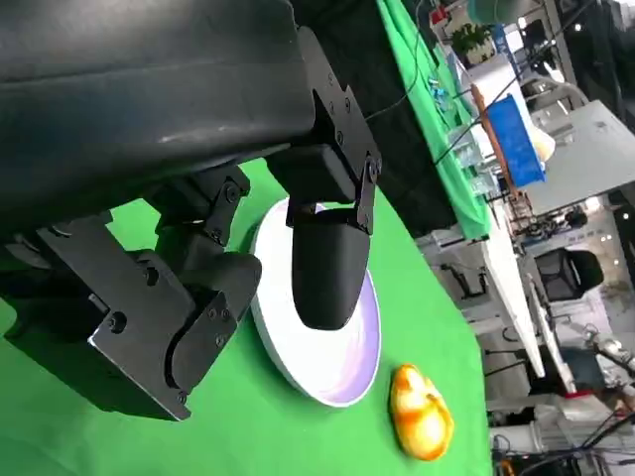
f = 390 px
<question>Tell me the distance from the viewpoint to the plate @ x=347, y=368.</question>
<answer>15.0 inches, roughly.</answer>
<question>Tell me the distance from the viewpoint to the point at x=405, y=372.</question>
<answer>17.8 inches, roughly.</answer>
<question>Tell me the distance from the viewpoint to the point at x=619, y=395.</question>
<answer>88.6 inches, roughly.</answer>
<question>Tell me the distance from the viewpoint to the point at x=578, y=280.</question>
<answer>123.0 inches, roughly.</answer>
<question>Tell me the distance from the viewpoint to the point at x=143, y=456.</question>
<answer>7.9 inches, roughly.</answer>
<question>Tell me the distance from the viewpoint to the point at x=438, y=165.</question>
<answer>36.9 inches, roughly.</answer>
